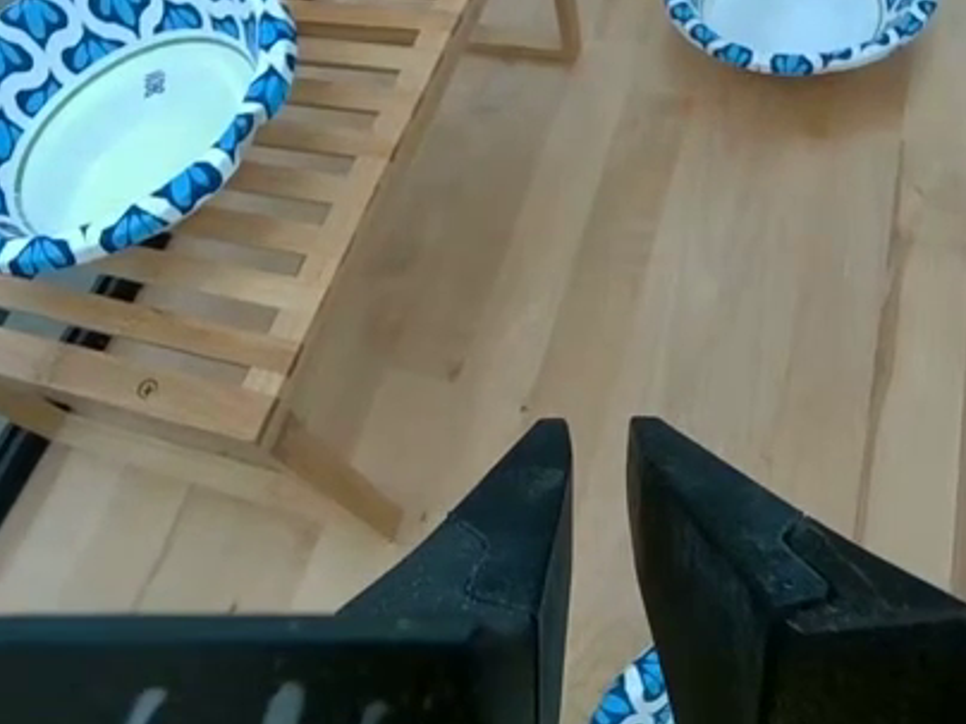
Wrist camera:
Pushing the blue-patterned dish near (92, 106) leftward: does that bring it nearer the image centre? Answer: no
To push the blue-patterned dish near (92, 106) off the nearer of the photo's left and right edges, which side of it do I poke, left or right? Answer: right
